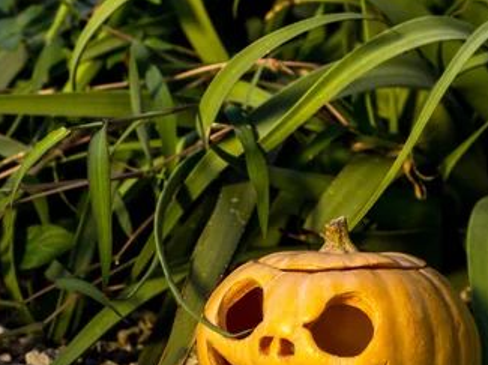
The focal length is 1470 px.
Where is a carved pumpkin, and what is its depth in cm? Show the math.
Pixel: (338, 344)
Edges: (200, 335), (479, 350)
Apparent size = √((479 - 200)² + (350 - 335)²) = 279 px
Actual size ≈ 15.5 cm
Distance from the camera = focal length × actual size / apparent size = 1470 × 15.5 / 279 = 81.7 cm
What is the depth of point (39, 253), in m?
0.974
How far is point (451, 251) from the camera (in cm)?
99.9
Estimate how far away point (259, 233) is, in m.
0.960
